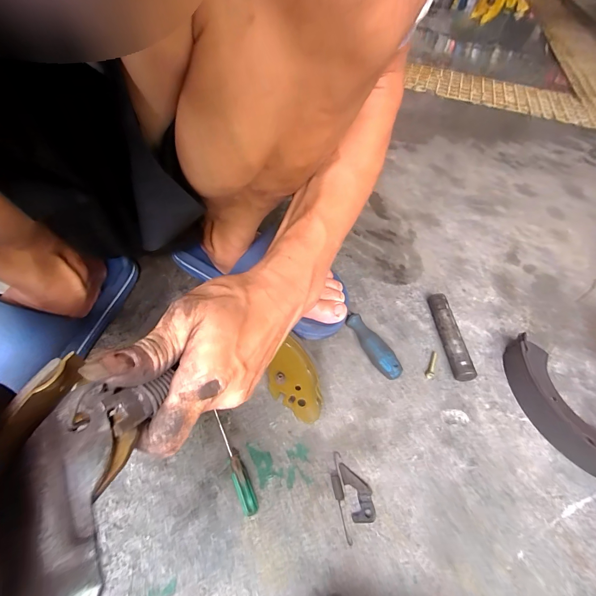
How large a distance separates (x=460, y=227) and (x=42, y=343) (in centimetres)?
66.1

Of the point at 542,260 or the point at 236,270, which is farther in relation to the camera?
the point at 542,260

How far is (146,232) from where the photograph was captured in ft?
0.814

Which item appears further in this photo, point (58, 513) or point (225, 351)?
point (225, 351)

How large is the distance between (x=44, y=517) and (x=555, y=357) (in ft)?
1.792

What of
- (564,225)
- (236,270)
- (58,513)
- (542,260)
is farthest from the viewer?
(564,225)

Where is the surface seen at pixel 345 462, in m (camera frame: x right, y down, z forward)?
(0.049, 0.172, 0.331)

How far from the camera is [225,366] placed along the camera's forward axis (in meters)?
0.180

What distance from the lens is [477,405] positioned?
14.99 inches

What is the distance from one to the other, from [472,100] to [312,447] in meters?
1.228

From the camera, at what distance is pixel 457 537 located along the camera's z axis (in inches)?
11.72

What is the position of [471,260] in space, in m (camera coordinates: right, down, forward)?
(0.297, -0.064, 0.542)

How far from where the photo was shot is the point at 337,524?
0.299 meters

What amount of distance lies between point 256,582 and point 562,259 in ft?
2.175

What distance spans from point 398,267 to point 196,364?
41.6 centimetres

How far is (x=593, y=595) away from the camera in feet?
0.907

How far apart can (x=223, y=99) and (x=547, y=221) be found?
71.6 centimetres

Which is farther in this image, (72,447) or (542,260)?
(542,260)

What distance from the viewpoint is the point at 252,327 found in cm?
20.1

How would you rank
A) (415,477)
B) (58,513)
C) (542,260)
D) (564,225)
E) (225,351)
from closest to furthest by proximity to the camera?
(58,513) < (225,351) < (415,477) < (542,260) < (564,225)

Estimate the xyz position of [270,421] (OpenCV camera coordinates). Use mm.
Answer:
(-31, 138, 354)

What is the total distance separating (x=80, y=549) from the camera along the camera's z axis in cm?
12.3

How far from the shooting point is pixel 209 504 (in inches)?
11.87
